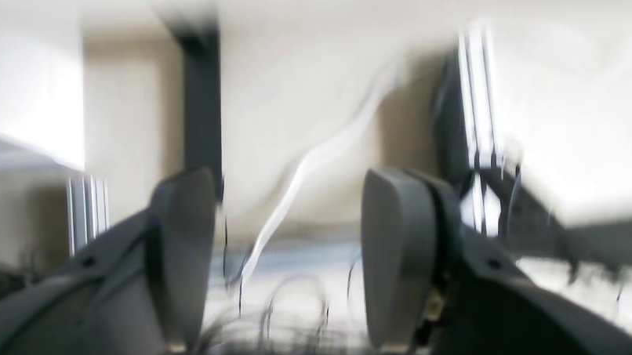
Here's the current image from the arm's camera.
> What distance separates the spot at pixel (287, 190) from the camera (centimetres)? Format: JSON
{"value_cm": 44.5}
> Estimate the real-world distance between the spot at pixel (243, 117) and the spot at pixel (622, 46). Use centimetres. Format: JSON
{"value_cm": 39.7}
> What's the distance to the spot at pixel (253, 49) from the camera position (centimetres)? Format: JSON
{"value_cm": 47.3}
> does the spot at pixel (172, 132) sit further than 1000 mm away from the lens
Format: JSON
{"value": false}
